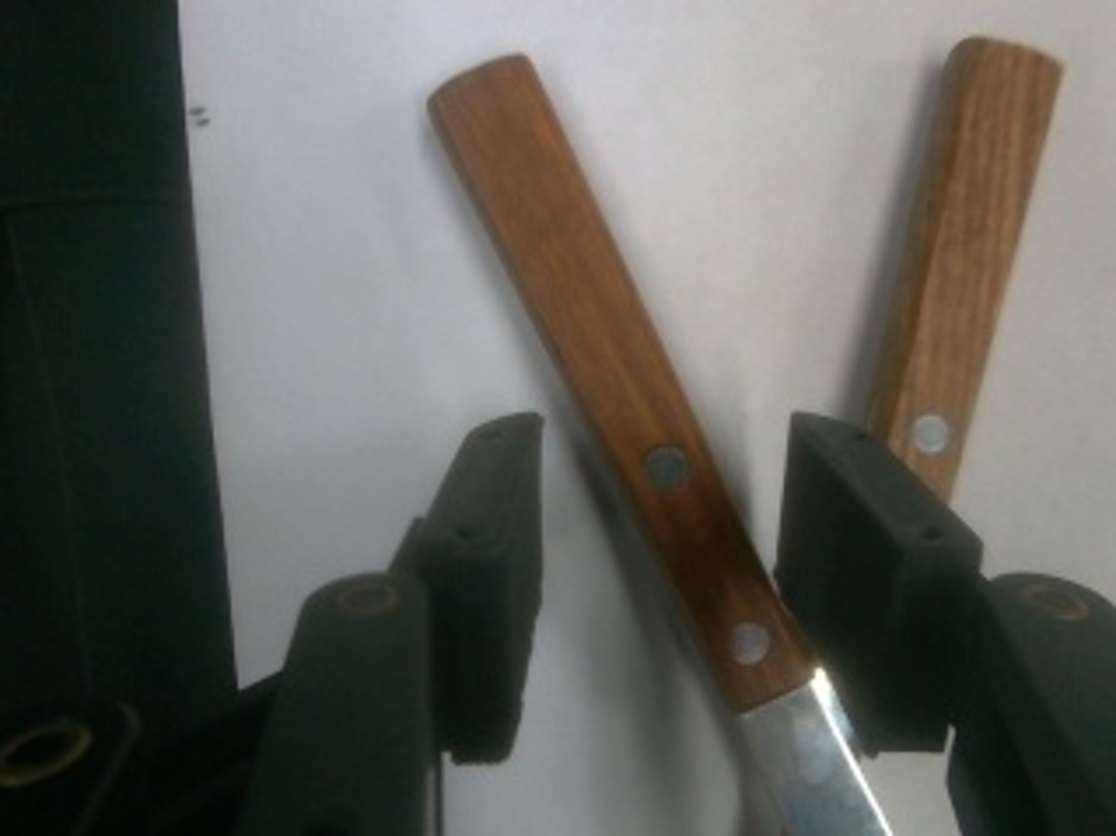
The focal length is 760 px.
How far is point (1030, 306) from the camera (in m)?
0.125
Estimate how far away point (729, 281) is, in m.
0.120
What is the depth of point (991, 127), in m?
0.113
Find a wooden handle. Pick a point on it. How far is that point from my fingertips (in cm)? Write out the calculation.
Where the fingertips would meet: at (653, 464), depth ≈ 11.2 cm
Wooden handle: at (495, 117), depth ≈ 10.6 cm
Forward = object depth − fingertip depth = 10.6 − 11.2 = -0.6 cm
Right of the fingertips ≈ -2.3 cm
Down from the fingertips ≈ -4.9 cm
Distance = √(forward² + right² + down²) = √((-0.6)² + (-2.3)² + (-4.9)²) = 5.4 cm
